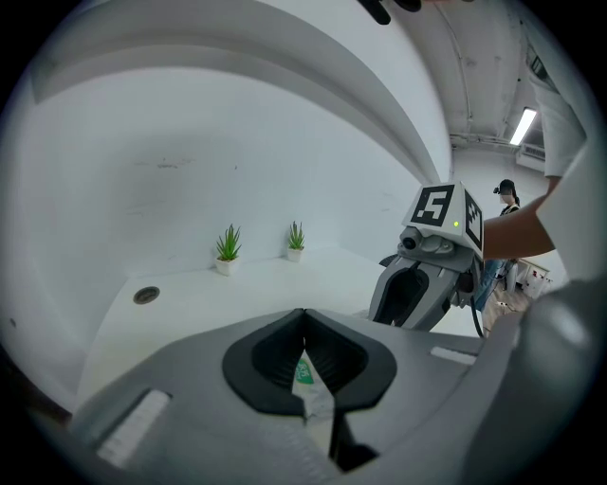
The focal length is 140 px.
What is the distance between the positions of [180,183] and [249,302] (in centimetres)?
33.7

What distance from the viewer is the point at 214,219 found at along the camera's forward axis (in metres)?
0.355

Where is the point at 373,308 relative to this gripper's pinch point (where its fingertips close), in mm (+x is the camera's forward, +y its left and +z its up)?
(52, -81, -34)

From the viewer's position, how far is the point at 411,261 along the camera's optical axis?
0.526 ft

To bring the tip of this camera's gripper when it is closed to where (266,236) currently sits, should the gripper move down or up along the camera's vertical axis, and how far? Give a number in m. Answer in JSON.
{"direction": "up", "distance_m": 0.067}

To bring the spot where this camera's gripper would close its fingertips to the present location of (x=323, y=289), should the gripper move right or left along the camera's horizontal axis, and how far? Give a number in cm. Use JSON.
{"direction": "right", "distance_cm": 4.6}

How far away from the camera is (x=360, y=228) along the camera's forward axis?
0.763 m

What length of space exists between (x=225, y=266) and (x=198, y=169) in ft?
0.866

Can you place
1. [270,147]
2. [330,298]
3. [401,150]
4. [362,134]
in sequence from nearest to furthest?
1. [330,298]
2. [270,147]
3. [362,134]
4. [401,150]

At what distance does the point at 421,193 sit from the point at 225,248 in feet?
1.393

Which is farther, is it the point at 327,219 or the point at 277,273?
the point at 327,219

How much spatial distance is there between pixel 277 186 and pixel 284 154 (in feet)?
0.340

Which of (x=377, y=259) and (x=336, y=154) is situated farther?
(x=377, y=259)

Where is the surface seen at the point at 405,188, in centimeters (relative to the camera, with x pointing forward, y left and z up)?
(102.6, -86.7, 43.8)

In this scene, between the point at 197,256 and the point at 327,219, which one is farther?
the point at 327,219

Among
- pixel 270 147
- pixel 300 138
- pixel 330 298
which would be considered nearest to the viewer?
pixel 330 298

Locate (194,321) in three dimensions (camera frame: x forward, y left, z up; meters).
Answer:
(0.206, 0.200, -0.150)

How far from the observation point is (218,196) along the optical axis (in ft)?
1.128

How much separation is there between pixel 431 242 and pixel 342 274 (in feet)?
1.064

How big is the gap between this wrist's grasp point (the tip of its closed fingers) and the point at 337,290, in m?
0.271

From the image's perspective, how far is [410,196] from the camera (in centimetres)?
114.1

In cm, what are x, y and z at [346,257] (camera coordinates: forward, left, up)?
(56.9, -17.7, -6.9)

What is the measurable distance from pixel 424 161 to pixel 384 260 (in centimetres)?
103.5

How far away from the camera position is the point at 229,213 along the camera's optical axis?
37.3cm

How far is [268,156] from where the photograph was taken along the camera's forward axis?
0.387 metres

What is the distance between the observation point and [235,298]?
0.937 ft

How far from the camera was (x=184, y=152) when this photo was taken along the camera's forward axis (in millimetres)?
260
